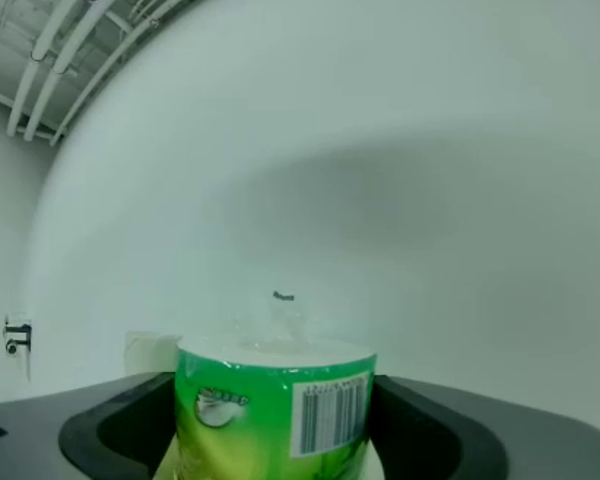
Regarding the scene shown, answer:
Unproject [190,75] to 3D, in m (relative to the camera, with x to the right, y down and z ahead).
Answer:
(-0.175, -0.291, 0.312)

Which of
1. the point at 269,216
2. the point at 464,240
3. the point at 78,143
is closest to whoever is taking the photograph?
the point at 464,240

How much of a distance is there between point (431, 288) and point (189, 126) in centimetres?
31.0

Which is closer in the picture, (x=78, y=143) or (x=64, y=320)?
(x=64, y=320)

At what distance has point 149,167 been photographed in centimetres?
26.8

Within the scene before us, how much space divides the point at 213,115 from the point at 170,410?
284 millimetres

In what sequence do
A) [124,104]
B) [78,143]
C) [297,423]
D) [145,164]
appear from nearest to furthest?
[297,423] → [145,164] → [124,104] → [78,143]

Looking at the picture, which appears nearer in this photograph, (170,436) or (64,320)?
(170,436)

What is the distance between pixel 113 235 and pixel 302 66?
33.4cm

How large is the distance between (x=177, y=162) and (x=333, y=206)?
20.3 cm

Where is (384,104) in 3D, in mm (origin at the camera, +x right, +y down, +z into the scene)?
(67, -106, 160)

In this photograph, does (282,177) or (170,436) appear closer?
(170,436)

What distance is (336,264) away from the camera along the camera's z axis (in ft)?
0.459

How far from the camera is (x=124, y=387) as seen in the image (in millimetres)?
46

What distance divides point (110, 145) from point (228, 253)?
19.70 inches

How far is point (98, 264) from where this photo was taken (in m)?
0.262

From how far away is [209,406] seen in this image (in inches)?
1.98

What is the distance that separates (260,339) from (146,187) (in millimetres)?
255

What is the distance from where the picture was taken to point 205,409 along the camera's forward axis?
5.0cm

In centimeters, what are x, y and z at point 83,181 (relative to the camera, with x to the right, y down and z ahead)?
(-55.9, -17.7, 42.2)

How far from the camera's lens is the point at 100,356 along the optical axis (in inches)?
8.24

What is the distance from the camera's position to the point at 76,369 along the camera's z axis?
0.231 meters

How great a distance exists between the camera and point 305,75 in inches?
7.90
